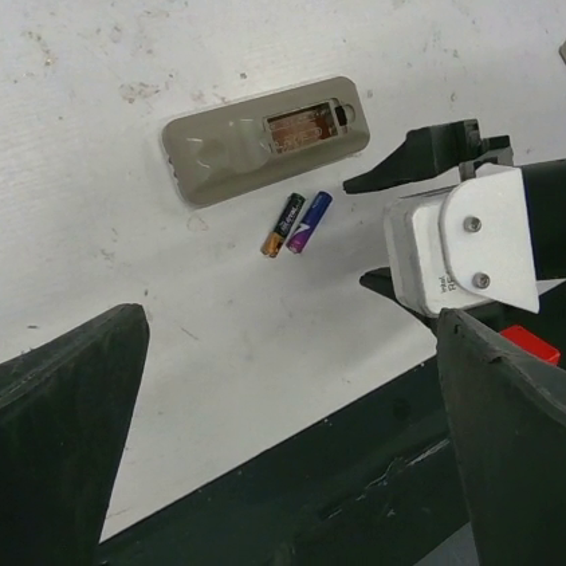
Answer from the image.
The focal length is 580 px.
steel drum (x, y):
not in view
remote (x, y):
(x=266, y=138)
